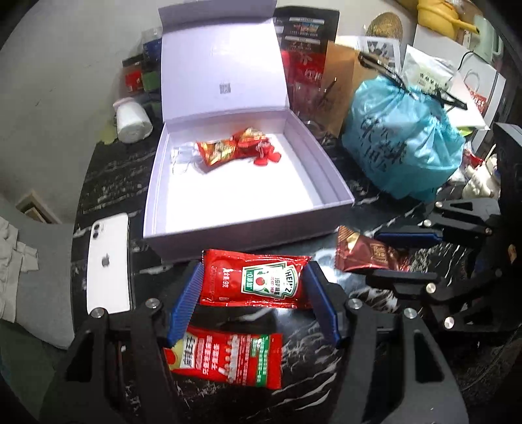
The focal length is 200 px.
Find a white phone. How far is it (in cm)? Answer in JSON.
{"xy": [107, 259], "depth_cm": 20.5}
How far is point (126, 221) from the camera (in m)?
0.24
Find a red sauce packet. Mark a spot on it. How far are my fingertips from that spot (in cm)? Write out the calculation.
Where the fingertips would meet: at (254, 262), depth ≈ 13.1 cm
Red sauce packet: at (236, 279), depth ≈ 11.0 cm
Ahead = object depth - fingertip depth = 11.0 - 13.1 = -2.1 cm
Right of the fingertips ≈ -1.0 cm
Down from the fingertips ≈ 0.4 cm
Total distance = √(ahead² + right² + down²) = √((-2.1)² + (-1.0)² + 0.4²) = 2.4 cm
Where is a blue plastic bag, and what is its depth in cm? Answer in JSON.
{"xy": [399, 136], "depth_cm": 21.0}
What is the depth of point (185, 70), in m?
0.28
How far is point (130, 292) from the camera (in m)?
0.19
